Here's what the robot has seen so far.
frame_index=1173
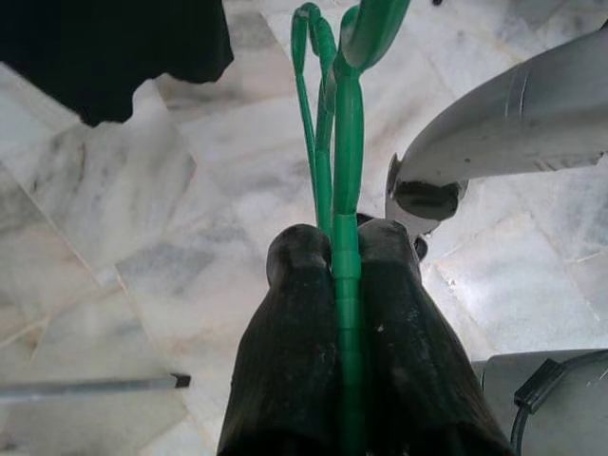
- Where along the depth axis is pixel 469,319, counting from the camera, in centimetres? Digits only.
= 78.6
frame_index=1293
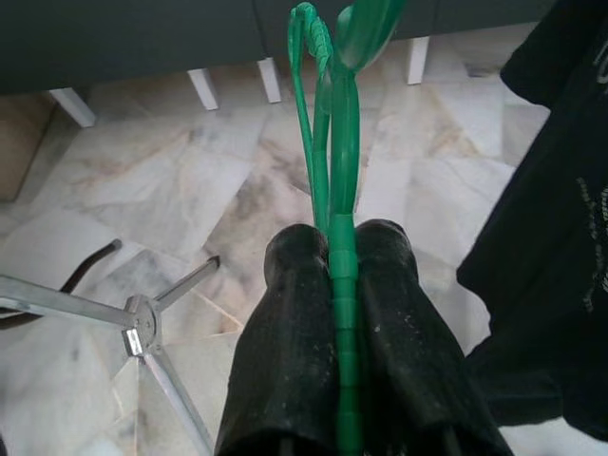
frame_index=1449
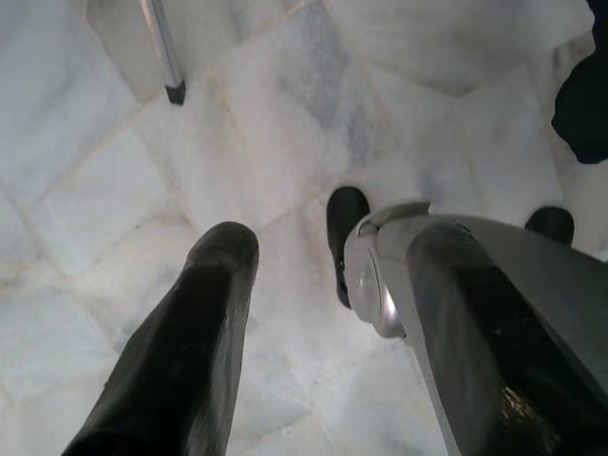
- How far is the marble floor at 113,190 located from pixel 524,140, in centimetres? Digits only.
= 64.4
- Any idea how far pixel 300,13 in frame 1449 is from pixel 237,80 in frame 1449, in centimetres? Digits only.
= 13.7
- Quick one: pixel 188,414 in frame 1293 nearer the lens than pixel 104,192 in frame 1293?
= Yes.
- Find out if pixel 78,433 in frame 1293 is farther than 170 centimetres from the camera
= No.
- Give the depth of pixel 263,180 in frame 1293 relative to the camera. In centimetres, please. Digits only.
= 97.0
